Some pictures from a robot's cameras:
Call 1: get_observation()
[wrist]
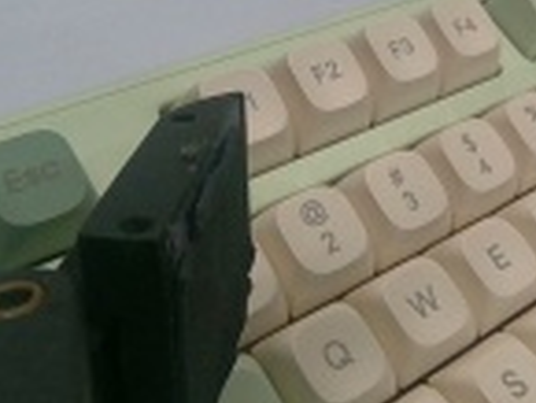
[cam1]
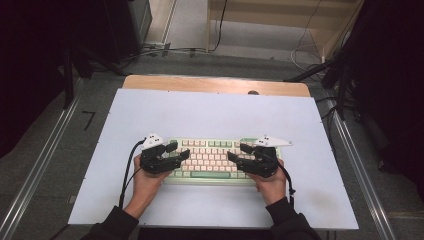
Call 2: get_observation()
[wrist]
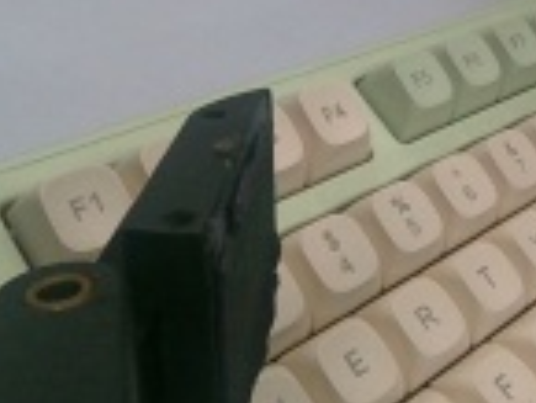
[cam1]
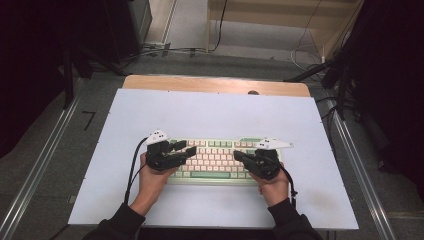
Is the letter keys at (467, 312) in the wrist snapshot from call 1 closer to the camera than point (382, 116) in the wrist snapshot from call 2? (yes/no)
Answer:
yes
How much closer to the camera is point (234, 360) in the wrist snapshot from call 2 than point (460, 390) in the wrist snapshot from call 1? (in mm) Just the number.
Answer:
44
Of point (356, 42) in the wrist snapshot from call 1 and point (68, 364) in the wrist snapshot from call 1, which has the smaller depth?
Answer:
point (68, 364) in the wrist snapshot from call 1
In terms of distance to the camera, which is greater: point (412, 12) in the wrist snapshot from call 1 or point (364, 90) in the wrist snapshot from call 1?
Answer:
point (412, 12) in the wrist snapshot from call 1
